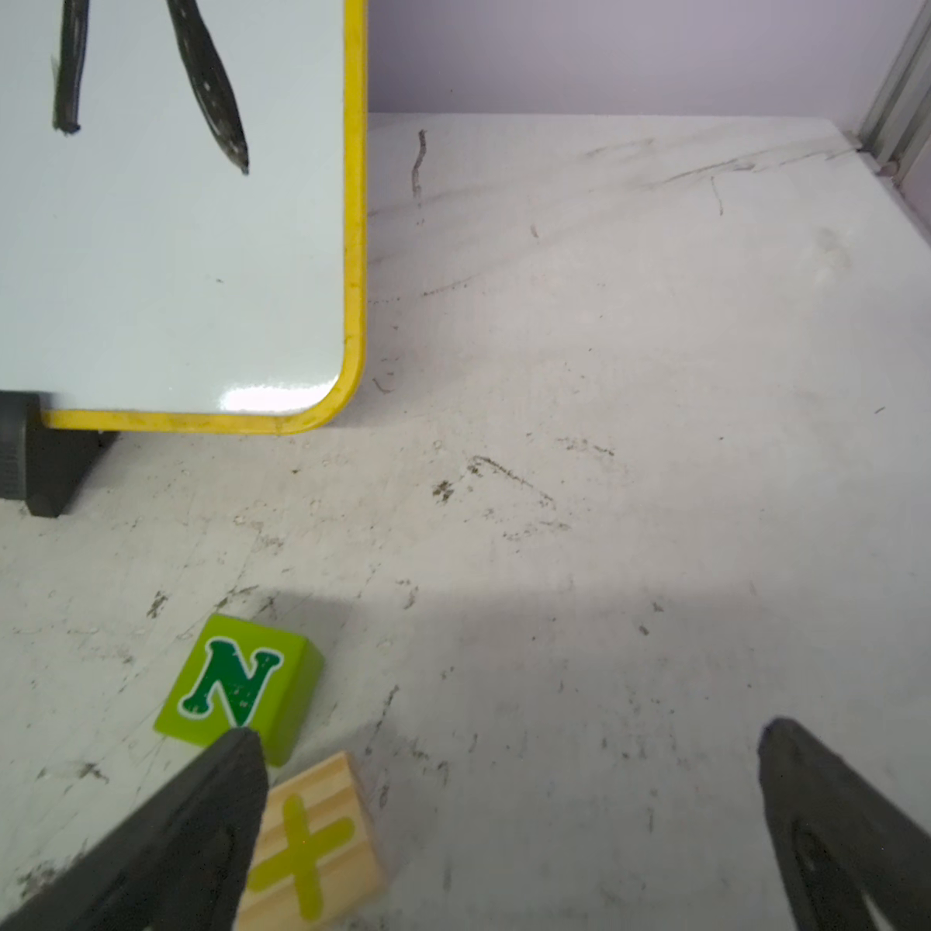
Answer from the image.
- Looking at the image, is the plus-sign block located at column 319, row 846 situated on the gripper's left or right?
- Should be left.
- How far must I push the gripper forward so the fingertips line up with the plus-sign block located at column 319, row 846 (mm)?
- It's 7 millimetres.
